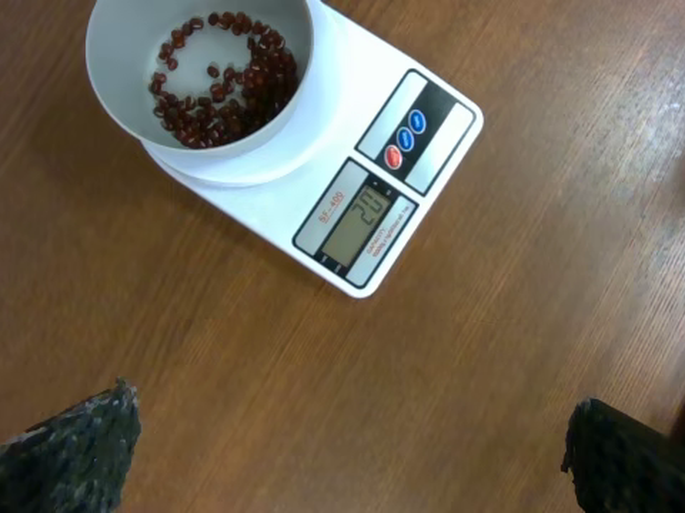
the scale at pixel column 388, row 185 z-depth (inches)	11.8
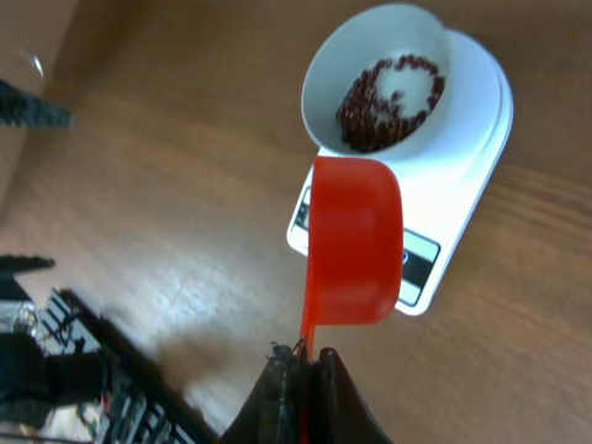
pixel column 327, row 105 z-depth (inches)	13.5
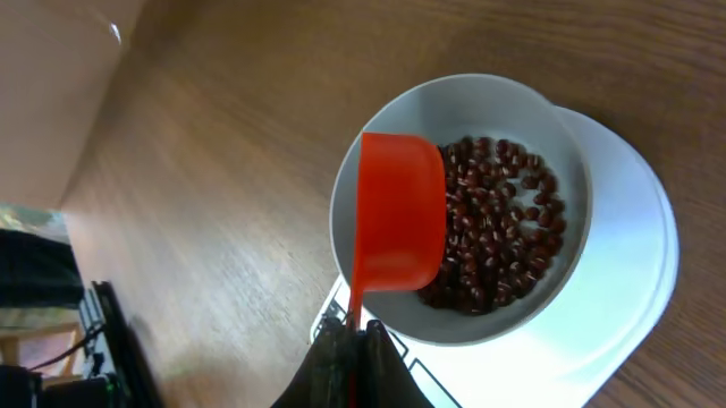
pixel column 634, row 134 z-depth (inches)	7.7
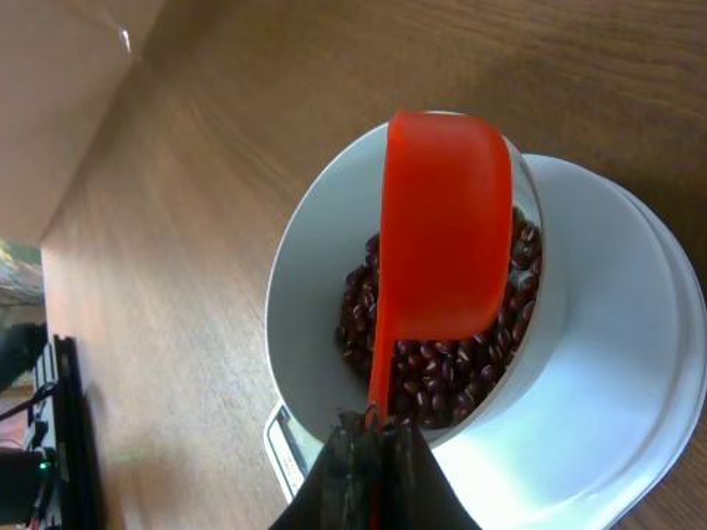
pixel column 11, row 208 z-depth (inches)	33.5
